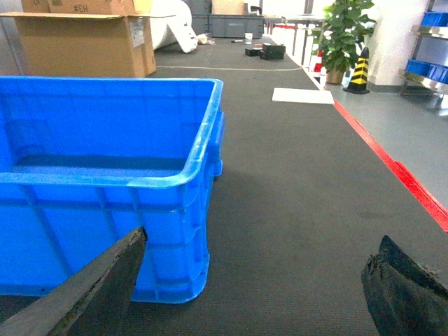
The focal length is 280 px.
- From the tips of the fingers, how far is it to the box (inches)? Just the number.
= 7.3
